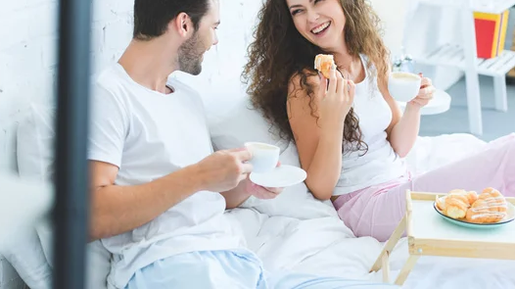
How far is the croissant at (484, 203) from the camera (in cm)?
186.9
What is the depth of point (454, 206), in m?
1.889
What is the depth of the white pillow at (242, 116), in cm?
220.7
